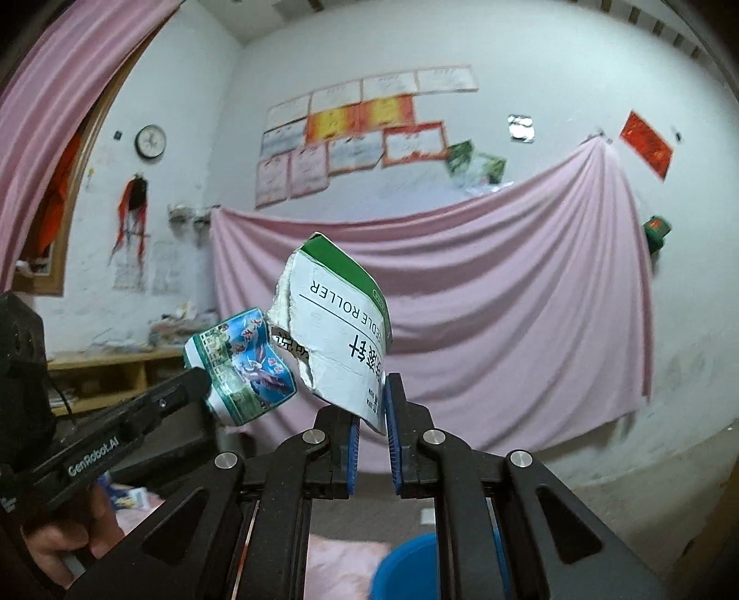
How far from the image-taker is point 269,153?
1266 mm

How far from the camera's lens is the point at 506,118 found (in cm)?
92.4

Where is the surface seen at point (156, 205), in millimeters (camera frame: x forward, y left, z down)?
(1070, 1052, -513)

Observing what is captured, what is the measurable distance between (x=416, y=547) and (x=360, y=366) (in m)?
0.427

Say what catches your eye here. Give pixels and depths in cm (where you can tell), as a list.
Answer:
- blue bin (407, 570)
- torn white-and-green carton (337, 319): 8.6 cm

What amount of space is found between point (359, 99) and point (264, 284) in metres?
1.011

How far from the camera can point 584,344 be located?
0.776 metres

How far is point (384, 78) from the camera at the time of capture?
1093mm

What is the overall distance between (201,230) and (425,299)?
128.1cm

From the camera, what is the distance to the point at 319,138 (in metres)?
1.181

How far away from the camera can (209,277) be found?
52.92 inches

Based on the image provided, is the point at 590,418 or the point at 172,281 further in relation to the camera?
the point at 172,281

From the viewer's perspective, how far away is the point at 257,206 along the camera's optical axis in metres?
1.267

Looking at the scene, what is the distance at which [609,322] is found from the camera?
74.0cm

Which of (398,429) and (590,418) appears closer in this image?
(398,429)

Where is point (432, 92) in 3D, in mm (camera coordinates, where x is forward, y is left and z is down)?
(1022, -309, -1007)

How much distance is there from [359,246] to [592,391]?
102.9 cm

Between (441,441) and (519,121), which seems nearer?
(441,441)
